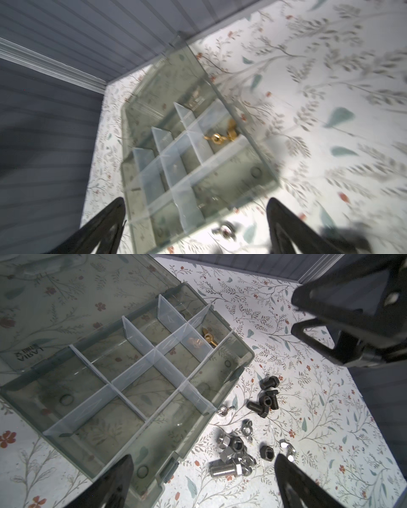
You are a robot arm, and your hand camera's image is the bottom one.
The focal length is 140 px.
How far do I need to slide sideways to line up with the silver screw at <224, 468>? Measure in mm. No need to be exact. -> right by 34 mm
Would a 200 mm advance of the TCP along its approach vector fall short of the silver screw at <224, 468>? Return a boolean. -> false
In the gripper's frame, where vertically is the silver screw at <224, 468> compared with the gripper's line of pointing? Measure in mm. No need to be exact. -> down by 134 mm
